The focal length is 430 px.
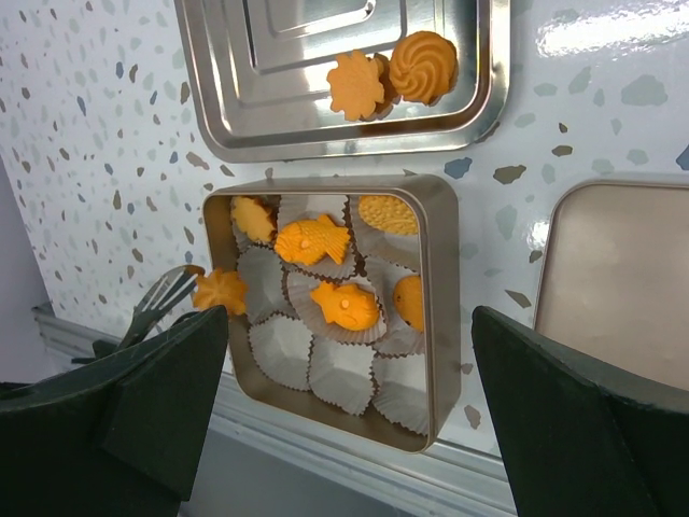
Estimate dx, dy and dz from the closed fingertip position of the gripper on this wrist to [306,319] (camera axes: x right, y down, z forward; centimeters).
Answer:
(-3.7, 2.6, 19.8)

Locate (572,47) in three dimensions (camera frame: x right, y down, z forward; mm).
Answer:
(116, -115, 221)

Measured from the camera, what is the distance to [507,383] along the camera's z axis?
0.116 meters

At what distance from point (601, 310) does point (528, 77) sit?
5.63 inches

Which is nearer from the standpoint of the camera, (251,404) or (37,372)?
(251,404)

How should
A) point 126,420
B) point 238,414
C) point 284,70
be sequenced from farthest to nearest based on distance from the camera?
1. point 238,414
2. point 284,70
3. point 126,420

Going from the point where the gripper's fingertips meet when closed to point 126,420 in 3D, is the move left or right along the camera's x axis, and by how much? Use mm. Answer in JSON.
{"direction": "left", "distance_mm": 43}

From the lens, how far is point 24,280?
70.1 centimetres

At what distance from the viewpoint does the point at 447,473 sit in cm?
35.4

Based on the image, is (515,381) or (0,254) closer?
(515,381)

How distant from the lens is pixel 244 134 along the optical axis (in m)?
0.355

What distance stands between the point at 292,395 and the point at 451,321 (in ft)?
0.541

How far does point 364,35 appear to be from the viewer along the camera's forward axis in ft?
0.908

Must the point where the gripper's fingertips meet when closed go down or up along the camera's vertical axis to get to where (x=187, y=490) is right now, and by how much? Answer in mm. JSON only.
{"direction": "down", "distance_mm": 43}

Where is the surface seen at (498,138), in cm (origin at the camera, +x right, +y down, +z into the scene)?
(8.8, -7.6, 25.4)

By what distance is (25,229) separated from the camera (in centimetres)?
69.1

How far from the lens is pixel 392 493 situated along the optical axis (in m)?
0.393

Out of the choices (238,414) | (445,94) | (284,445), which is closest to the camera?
(445,94)

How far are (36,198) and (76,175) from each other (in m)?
0.137

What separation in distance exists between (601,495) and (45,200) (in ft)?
2.312

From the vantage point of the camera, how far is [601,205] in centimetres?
23.5

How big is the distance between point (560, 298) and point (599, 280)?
0.025 m

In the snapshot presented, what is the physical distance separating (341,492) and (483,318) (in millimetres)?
368

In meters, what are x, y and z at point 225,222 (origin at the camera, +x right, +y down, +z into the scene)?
(-0.105, -0.035, 0.348)

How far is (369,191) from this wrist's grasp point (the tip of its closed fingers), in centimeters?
11.3

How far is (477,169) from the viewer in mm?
266

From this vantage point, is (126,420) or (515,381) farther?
(515,381)
